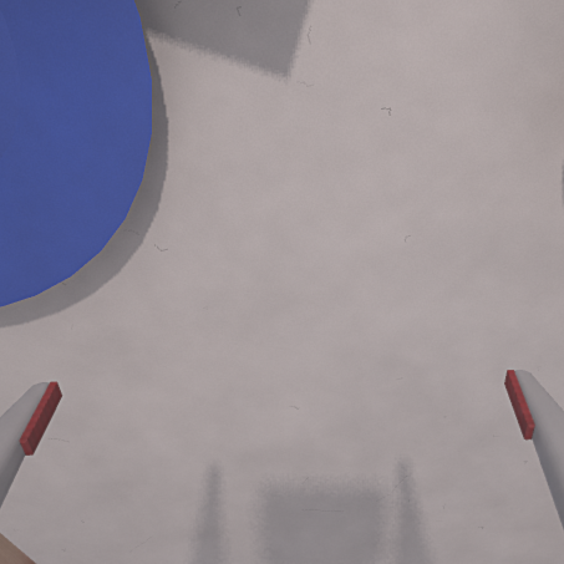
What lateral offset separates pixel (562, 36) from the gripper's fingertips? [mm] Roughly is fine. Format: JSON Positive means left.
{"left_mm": -104}
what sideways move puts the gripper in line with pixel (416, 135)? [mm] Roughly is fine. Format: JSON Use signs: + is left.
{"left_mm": -49}
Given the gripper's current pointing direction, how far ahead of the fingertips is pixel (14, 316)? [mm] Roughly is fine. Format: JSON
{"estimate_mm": 152}
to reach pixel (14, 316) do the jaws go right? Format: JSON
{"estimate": false}
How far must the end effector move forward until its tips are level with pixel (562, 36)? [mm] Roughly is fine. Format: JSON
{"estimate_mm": 146}
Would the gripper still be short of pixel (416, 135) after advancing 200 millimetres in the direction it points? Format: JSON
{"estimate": false}
